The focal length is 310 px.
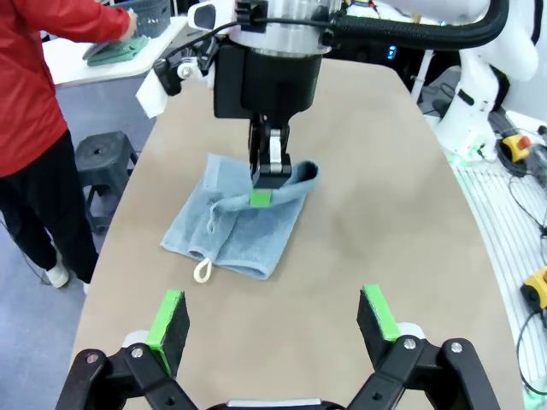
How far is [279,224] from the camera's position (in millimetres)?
440

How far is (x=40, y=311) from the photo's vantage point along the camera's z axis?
1.158m

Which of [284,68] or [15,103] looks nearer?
[284,68]

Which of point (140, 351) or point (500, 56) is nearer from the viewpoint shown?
point (140, 351)

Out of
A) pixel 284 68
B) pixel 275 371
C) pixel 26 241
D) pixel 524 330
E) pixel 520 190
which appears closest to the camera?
pixel 284 68

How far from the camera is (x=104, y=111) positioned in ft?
7.283

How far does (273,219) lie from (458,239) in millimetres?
299

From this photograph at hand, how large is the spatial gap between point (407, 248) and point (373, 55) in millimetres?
1766

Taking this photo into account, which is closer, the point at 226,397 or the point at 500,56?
the point at 226,397

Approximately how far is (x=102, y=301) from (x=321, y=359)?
0.285 metres

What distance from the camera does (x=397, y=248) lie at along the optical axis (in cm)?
42.3

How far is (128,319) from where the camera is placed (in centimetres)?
34.1

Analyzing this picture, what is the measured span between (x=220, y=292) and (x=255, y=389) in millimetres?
127

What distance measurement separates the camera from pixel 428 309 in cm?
36.2

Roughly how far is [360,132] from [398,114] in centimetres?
14.7

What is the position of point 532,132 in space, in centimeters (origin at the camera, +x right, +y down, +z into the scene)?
(101.3, -30.4, 87.1)

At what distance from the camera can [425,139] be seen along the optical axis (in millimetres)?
597

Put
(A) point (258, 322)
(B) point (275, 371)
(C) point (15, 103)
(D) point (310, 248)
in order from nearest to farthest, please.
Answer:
(B) point (275, 371), (A) point (258, 322), (D) point (310, 248), (C) point (15, 103)

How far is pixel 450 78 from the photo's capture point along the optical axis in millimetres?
2665

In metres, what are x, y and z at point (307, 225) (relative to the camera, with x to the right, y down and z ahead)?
(0.050, 0.022, 0.443)

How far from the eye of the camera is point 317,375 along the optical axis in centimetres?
31.0

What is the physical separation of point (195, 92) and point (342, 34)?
56.1 centimetres

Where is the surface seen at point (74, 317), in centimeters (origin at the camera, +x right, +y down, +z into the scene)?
(-91.2, 49.3, 116.9)
